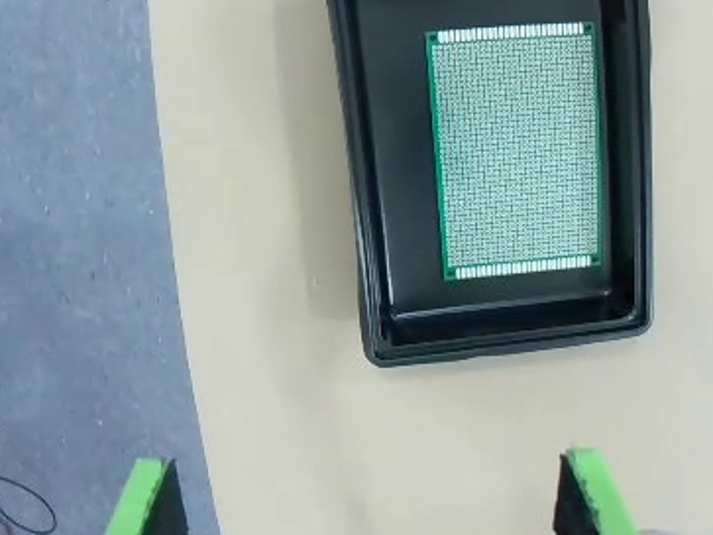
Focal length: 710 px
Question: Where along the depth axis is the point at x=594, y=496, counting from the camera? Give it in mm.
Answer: The camera is 115 mm from the point at x=594, y=496.

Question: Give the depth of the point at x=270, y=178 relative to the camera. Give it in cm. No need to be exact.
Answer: Somewhere near 33 cm.

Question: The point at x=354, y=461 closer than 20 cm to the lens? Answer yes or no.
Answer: No

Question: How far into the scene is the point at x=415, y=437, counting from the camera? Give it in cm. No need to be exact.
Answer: Roughly 38 cm from the viewpoint.

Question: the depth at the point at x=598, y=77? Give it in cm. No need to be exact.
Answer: It's about 31 cm away.

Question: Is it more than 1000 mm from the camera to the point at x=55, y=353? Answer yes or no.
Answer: Yes

